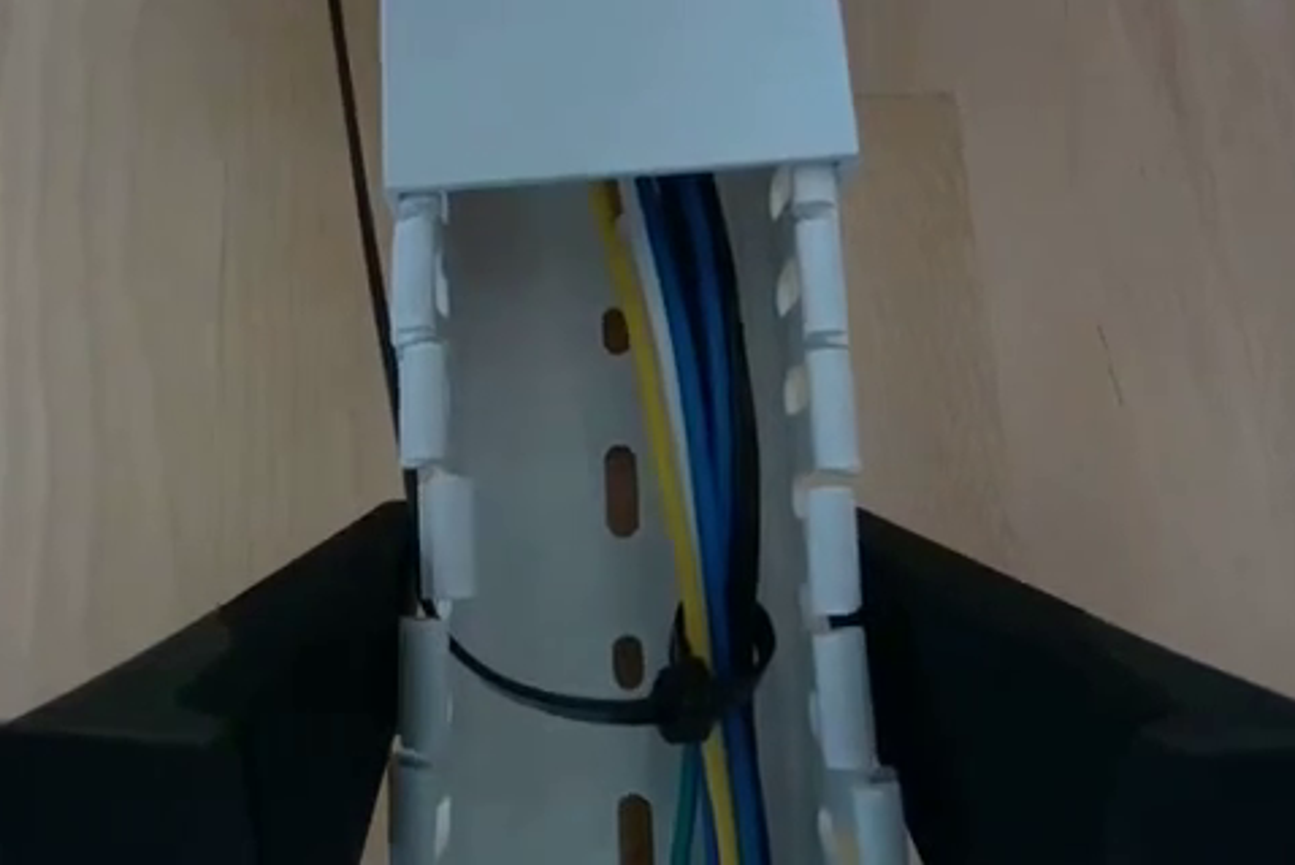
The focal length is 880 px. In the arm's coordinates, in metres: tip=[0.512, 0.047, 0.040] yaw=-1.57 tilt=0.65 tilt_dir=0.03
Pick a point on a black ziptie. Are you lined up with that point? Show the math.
Black ziptie: at (692, 698)
Spot straight below the gripper: (623, 561)
Gap right in the picture: about 0.007 m
Gap up in the picture: about -0.019 m
Picture right, in the arm's axes = (cos(yaw), sin(yaw)) = (cos(-1.57), sin(-1.57)) = (0.001, -1.000)
Picture up, in the arm's axes = (-sin(yaw), cos(yaw)) = (1.000, 0.001)
Move = gap right * picture right + gap up * picture up = 0.007 * (0.001, -1.000) + (-0.019) * (1.000, 0.001) = (-0.019, -0.007) m
Target = tip + move = (0.512, 0.047) + (-0.019, -0.007) = (0.493, 0.040) m
Distance to move = sqrt((-0.019)^2 + (-0.007)^2) = 0.02025 m
Lined up (within 0.02 m)? 0.02025 >= 0.02, so no
